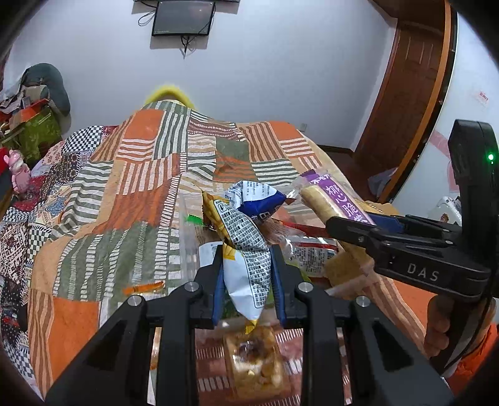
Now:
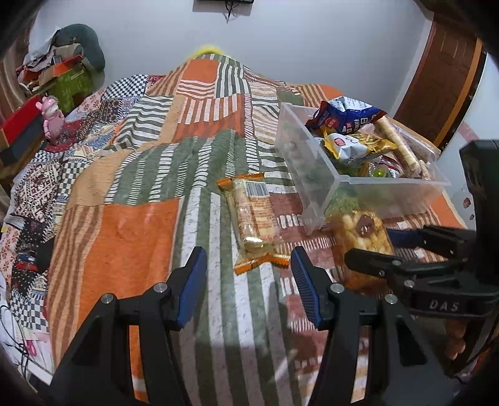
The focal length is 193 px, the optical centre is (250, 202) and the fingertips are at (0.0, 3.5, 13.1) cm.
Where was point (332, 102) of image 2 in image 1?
[229, 193]
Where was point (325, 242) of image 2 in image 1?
[219, 352]
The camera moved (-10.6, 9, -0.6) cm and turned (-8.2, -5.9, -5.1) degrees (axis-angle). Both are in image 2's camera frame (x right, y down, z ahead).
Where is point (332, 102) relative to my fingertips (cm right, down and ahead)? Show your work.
Same point in image 1: (229, 193)
Lens distortion: too large to triangulate
Depth by eye ≈ 20.7 cm
Right of the camera ≈ 10.5 cm
Down from the camera ≈ -12.8 cm
Offset = (right, down, depth) − fingertips = (10.5, -12.8, 20.7) − (0.0, 3.5, 13.1) = (10.5, -16.3, 7.6) cm
Between the fingers? no
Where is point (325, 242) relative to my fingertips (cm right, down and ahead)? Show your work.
Same point in image 1: (219, 352)
Lens distortion: too large to triangulate
Depth by eye ≈ 18.5 cm
Right of the camera ≈ 7.7 cm
Down from the camera ≈ 4.2 cm
Offset = (right, down, depth) − fingertips = (7.7, 4.2, 18.5) − (0.0, 3.5, 13.1) = (7.7, 0.7, 5.4) cm
Between the fingers? no
